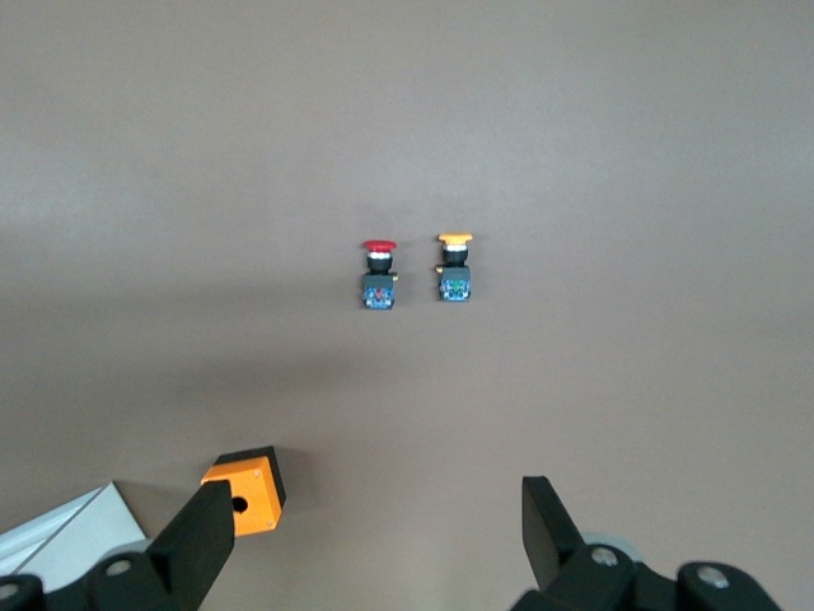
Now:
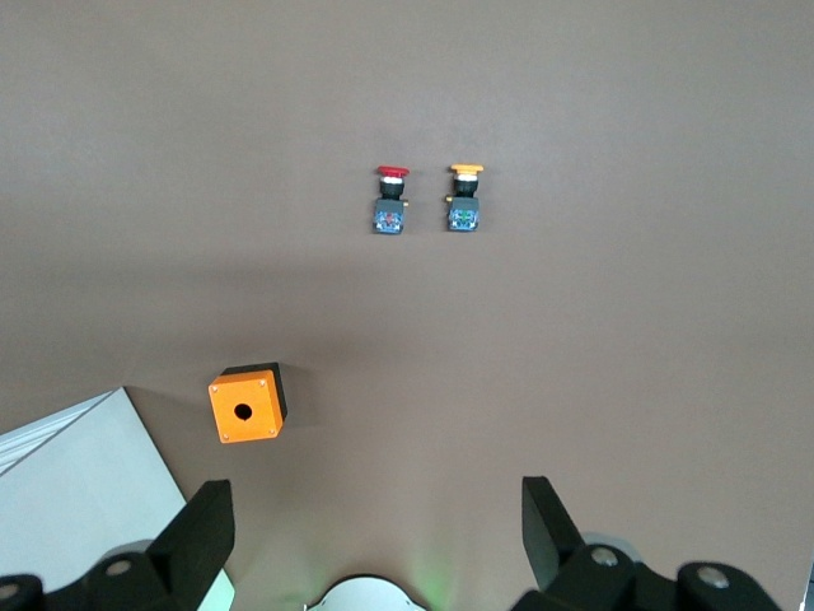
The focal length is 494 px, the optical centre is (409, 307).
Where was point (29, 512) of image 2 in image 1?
out of view
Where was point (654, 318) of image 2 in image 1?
[661, 375]
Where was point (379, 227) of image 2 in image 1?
[369, 303]
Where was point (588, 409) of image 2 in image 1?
[600, 472]
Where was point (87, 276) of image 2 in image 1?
[71, 371]
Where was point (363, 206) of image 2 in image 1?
[351, 282]
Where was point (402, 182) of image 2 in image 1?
[390, 256]
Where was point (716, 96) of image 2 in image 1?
[703, 148]
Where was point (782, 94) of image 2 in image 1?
[769, 142]
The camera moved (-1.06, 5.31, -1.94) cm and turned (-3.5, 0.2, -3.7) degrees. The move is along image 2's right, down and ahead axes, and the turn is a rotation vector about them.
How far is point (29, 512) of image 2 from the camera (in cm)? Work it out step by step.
In image 1: out of view, so can't triangulate
Depth by eye: about 45.1 cm
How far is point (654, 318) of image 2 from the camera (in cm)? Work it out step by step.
In image 1: (661, 375)
Lens distortion: small
With the camera's turn undone = (661, 375) rotated by (3.5, -0.2, 3.7) degrees = (653, 360)
Parallax in y = 360 - 318 = 42 px
Pixels from centre = 360 - 307 = 53 px
Depth = (focal length * move down - pixels from centre * move ahead) / parallax = (494 * 5.31 - 53 * (-1.94)) / 42 = (2623.14 - (-102.82)) / 42 = 2725.96 / 42 = 64.9 cm
